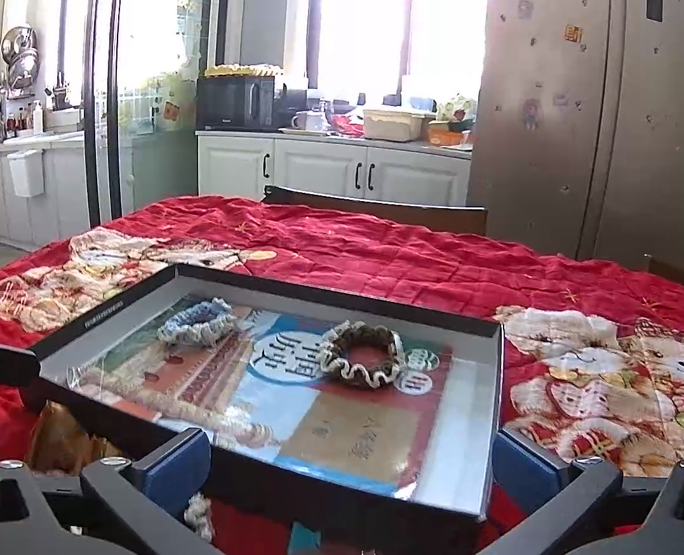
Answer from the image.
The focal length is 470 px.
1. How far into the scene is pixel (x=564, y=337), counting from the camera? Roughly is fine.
427 millimeters
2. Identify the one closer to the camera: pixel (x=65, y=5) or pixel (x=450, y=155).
pixel (x=450, y=155)
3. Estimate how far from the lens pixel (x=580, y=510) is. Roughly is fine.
64 millimeters
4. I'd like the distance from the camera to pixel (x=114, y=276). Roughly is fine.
522 millimeters
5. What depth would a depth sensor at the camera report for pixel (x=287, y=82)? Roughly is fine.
2127 millimeters
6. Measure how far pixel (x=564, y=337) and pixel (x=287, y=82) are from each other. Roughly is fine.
2026 millimeters
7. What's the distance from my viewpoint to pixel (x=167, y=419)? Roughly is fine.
285 millimeters
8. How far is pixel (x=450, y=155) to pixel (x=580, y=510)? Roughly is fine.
1860 millimeters
